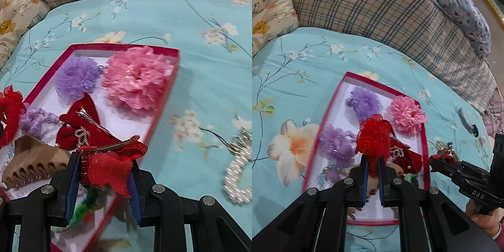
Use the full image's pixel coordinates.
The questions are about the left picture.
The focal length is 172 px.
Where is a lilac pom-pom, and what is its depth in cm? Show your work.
Location: (78, 76)
Endpoints: (55, 89), (98, 64)
Span in the image = √((98 − 55)² + (89 − 64)²) = 50 px
Actual span ≈ 7.7 cm
Depth = focal length × actual span ÷ span in the image = 172 × 7.7 ÷ 50 = 26.5 cm
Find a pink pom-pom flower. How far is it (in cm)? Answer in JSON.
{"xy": [136, 83], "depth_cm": 19.2}
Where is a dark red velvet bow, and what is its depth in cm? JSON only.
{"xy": [81, 128], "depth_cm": 20.5}
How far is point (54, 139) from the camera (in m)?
0.23
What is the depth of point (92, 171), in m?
0.11
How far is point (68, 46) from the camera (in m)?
0.37
